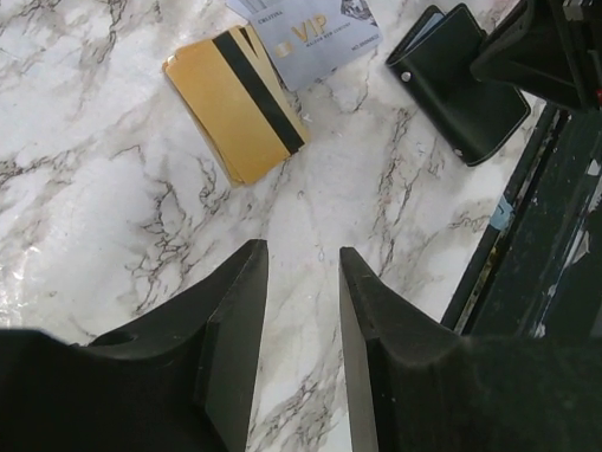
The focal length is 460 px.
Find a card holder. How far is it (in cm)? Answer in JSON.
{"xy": [477, 115], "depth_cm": 34.7}
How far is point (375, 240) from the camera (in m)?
0.333
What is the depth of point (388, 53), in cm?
34.1
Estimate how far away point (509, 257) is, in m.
0.388
